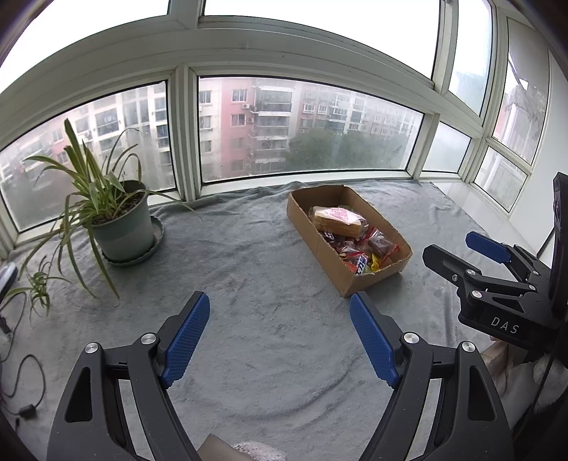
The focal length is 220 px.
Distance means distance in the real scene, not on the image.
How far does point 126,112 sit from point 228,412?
0.584 m

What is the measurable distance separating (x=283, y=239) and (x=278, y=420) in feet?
1.106

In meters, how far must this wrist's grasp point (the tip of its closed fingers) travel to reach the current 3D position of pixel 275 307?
0.219

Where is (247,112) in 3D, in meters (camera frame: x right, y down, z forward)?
(-0.079, -0.302, 0.469)

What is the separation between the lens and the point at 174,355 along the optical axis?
0.069 metres

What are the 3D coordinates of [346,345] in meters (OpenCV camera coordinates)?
(0.101, 0.167, 0.293)

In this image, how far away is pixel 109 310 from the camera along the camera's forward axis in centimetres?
27.5

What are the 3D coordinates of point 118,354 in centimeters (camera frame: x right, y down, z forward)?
(-6.6, 4.9, 6.1)

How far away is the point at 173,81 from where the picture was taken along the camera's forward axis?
31.8 cm

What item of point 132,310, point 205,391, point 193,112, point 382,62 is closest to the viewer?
point 205,391

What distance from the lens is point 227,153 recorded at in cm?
52.3

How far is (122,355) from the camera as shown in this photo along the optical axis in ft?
0.202

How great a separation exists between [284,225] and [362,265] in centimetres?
19.5

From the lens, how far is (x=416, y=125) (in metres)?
0.684

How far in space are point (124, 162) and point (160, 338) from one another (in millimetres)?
514

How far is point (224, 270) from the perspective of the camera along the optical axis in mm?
378

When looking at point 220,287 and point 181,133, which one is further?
point 181,133

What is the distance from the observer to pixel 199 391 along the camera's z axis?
0.219 m

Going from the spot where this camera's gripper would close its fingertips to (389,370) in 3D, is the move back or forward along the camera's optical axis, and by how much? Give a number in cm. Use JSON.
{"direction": "back", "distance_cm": 6.7}

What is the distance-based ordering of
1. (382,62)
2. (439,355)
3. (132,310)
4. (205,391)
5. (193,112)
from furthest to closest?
(382,62), (193,112), (132,310), (205,391), (439,355)

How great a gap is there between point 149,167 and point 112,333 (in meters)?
0.388

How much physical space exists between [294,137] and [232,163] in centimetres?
18.6

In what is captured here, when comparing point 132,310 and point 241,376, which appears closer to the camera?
point 241,376

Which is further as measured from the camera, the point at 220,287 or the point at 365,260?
the point at 365,260

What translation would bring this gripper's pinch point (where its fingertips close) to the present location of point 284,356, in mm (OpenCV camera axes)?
(6, 135, 144)

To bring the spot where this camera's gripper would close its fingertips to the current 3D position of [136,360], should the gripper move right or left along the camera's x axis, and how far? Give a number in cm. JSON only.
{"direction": "left", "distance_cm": 5.3}

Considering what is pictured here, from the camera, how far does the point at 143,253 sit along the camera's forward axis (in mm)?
367
